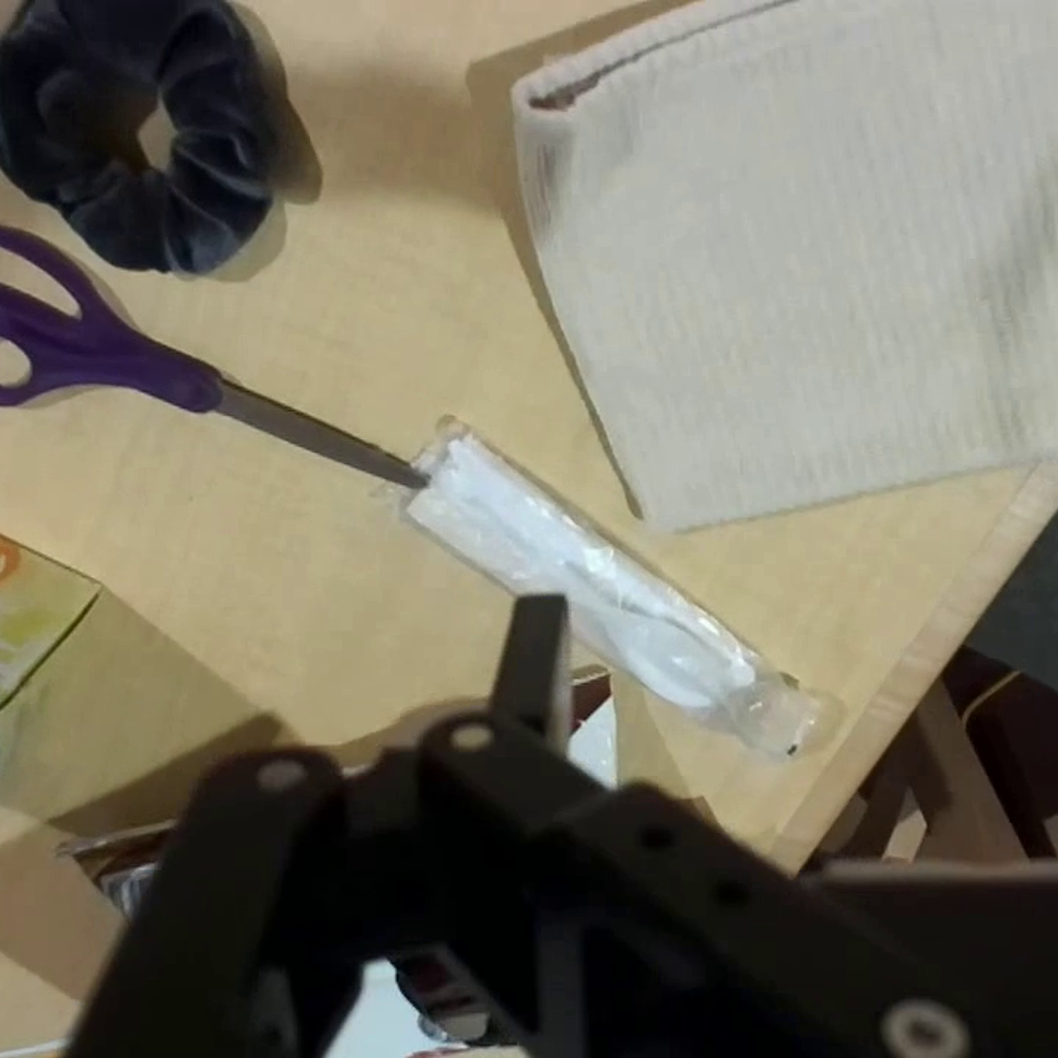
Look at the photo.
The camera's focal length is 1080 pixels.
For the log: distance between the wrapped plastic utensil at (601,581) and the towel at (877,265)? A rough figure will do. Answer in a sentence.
Measured point to point, the wrapped plastic utensil and the towel are 17 centimetres apart.
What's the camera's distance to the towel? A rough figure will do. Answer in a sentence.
The distance from the camera to the towel comes out to 39 centimetres.
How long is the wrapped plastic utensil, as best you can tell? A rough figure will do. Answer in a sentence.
The actual length of the wrapped plastic utensil is close to 21 centimetres.
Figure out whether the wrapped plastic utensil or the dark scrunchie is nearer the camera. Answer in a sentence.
Between the wrapped plastic utensil and the dark scrunchie, the nearer to the camera turns out to be the dark scrunchie.
